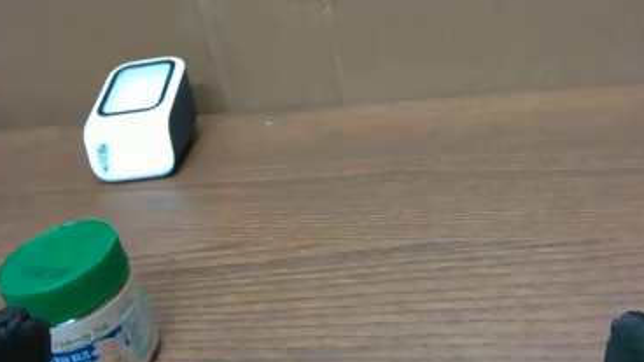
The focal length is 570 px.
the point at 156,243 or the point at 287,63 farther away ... the point at 287,63
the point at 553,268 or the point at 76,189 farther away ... the point at 76,189
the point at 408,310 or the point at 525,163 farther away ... the point at 525,163
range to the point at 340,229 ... 44 cm
